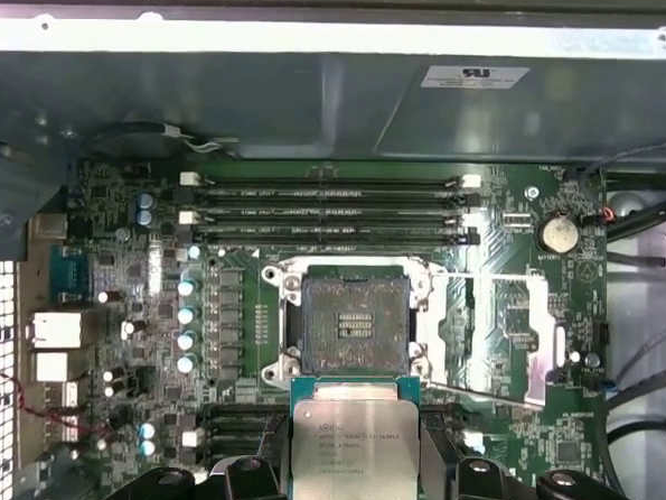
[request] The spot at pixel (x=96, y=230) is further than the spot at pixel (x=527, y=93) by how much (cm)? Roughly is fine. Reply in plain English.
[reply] The additional distance from the camera to the spot at pixel (x=96, y=230), beyond the spot at pixel (x=527, y=93), is 9 cm.
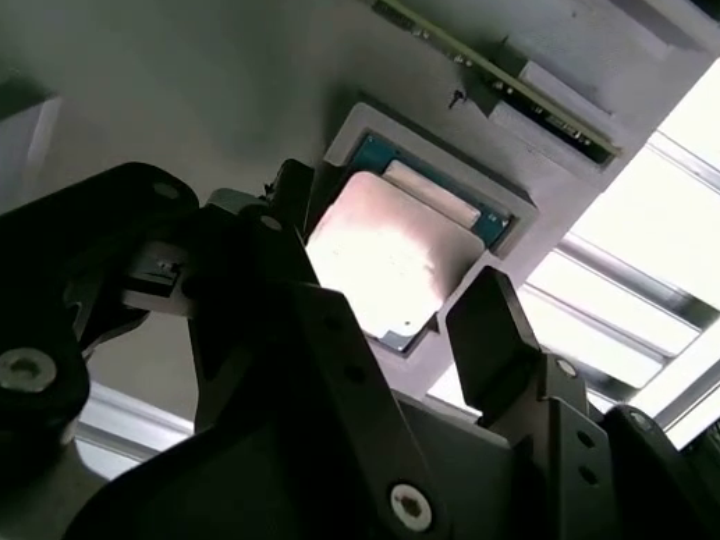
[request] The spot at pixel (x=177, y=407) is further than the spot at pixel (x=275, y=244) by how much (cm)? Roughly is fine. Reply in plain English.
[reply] The additional distance from the camera to the spot at pixel (x=177, y=407), beyond the spot at pixel (x=275, y=244), is 9 cm.
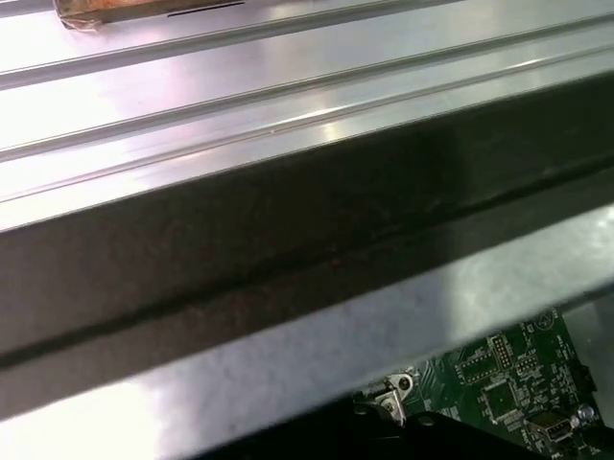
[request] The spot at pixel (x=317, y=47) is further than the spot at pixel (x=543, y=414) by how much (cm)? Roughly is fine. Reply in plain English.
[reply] The additional distance from the camera to the spot at pixel (x=317, y=47), beyond the spot at pixel (x=543, y=414), is 3 cm.
